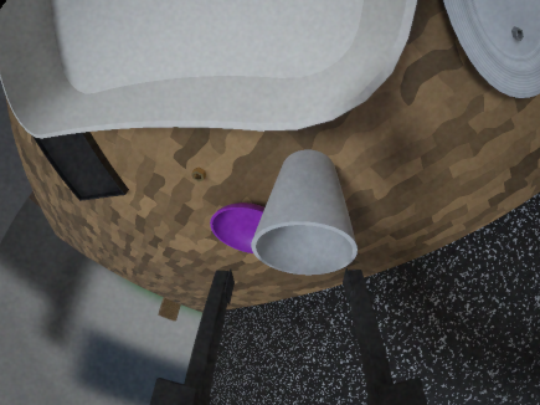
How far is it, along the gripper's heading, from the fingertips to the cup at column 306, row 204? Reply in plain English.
The fingertips would draw level with the cup at column 306, row 204 after a forward move of 1.9 cm.
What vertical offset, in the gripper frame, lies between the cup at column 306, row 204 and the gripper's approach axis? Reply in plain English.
In the gripper's frame, the cup at column 306, row 204 sits relative to its pointing line, up or down, at 4.1 cm up.
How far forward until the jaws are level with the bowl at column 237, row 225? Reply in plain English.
Along the gripper's pointing direction, the bowl at column 237, row 225 lies ahead of the fingertips by 12.5 cm.
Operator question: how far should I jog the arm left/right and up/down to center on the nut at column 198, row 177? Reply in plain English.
To aim the arm at the nut at column 198, row 177, jog it 9.2 cm to the left and 2.3 cm up.
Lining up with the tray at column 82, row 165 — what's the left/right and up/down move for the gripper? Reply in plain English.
Depth aside, aligning with the tray at column 82, row 165 needs a move of 29.1 cm to the left and 4.8 cm up.
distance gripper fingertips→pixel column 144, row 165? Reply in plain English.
Pixel column 144, row 165 is located 19.9 cm from the end effector's fingertips.
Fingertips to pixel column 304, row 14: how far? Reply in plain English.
The straight-line distance between the gripper tips and pixel column 304, row 14 is 16.3 cm.
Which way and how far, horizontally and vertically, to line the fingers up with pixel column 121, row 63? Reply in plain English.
To center pixel column 121, row 63 on the tool axis, the gripper moves 13.8 cm to the left and 14.7 cm up.
